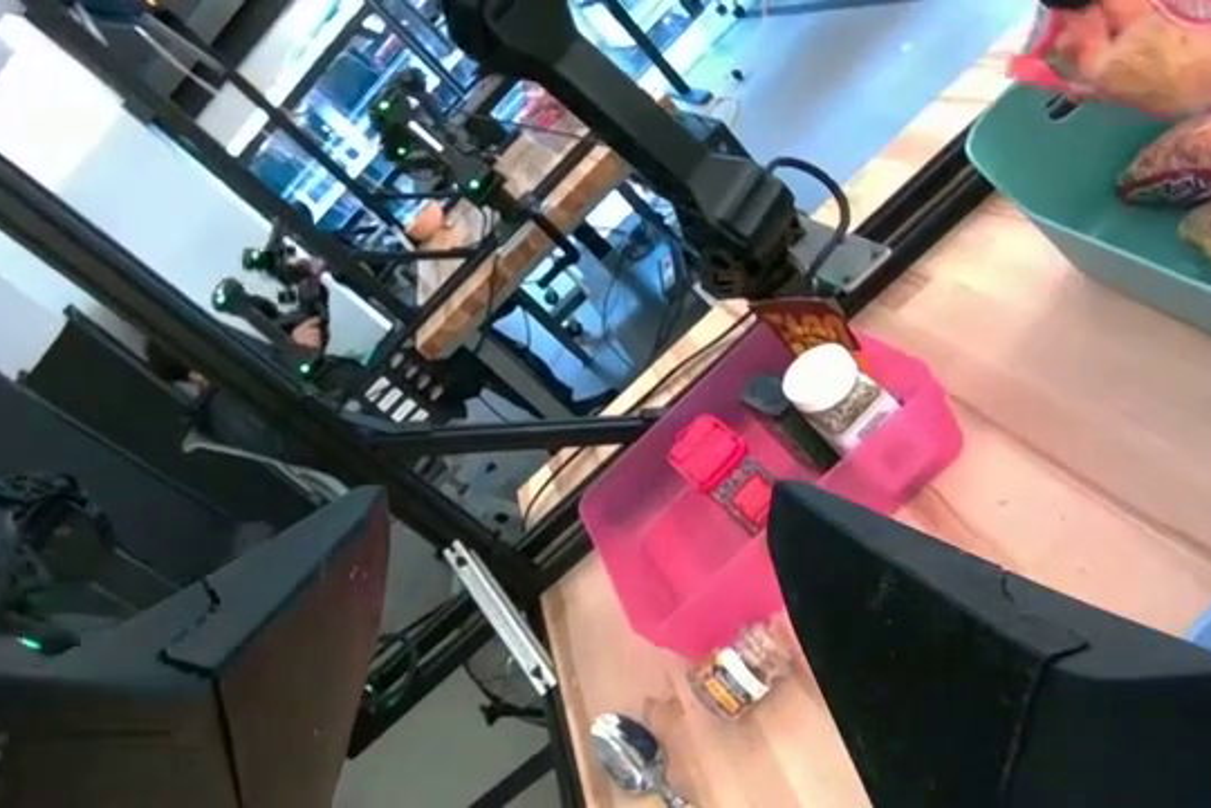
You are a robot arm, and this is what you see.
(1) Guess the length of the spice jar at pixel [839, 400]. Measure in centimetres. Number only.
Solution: 6.2
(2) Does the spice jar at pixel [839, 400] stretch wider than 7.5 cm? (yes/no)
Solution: no
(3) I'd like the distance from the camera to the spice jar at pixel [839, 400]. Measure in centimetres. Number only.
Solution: 44.0
